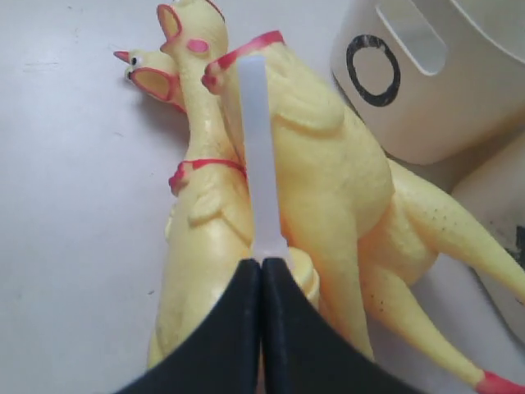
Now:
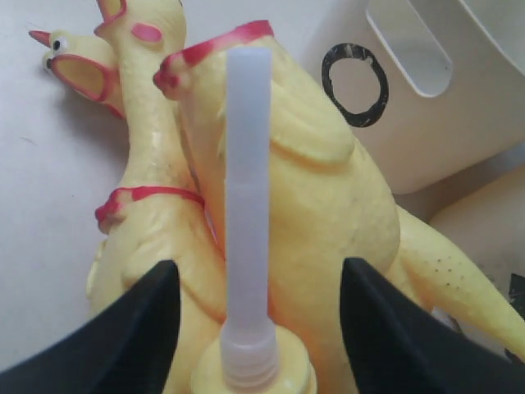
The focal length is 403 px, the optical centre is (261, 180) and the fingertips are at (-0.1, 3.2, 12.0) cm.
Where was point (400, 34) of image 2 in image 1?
[404, 24]
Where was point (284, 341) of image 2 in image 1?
[295, 254]
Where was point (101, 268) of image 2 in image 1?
[174, 219]
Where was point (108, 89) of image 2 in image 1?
[172, 91]
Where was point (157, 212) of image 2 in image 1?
[210, 175]
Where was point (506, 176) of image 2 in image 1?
[511, 145]
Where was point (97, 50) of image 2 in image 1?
[163, 62]
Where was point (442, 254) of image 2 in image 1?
[439, 205]
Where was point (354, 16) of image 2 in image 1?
[367, 11]
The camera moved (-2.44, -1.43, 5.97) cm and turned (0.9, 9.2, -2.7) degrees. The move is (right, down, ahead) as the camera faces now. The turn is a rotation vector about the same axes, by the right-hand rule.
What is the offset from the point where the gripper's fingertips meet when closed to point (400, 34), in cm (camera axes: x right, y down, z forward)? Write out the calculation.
Same point in image 1: (404, 24)
Lens distortion: small
With the camera's turn undone = (404, 24) rotated by (-0.9, -9.2, 2.7) degrees = (341, 43)
Disparity in x = 341 - 400 = -59 px
Pixels from centre = 341 - 261 = 80 px
Depth = (focal length · move right - pixels from centre · move ahead) / disparity = (403 · (-2.44) - 80 · 5.97) / (-59) = (-983.32 - 477.6) / (-59) = -1460.92 / (-59) = 24.8 cm
Right of the camera ≈ 8.4 cm
Down from the camera ≈ -8.8 cm
Offset = (right, down, depth) - fingertips = (8.4, -8.8, 24.8) - (-0.1, 3.2, 12.0) = (8.5, -12.0, 12.8) cm
Between the fingers? no
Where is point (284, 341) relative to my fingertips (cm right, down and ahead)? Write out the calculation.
Same point in image 1: (295, 254)
Lens distortion: small
With the camera's turn undone = (295, 254) rotated by (-0.9, -9.2, 2.7) degrees = (226, 261)
Disparity in y = 261 - 341 = -80 px
Pixels from centre = 261 - 180 = 81 px
Depth = (focal length · move down - pixels from centre · move ahead) / disparity = (403 · (-1.43) - 81 · 5.97) / (-80) = (-576.29 - 483.57) / (-80) = -1059.86 / (-80) = 13.2 cm
Right of the camera = (x - centre x) · depth / focal length = (284 - 261) · 13.2 / 403 = 0.8 cm
Down from the camera = (y - centre y) · depth / focal length = (341 - 180) · 13.2 / 403 = 5.3 cm
Offset = (right, down, depth) - fingertips = (0.8, 5.3, 13.2) - (-0.1, 3.2, 12.0) = (0.9, 2.1, 1.2) cm
Between the fingers? no
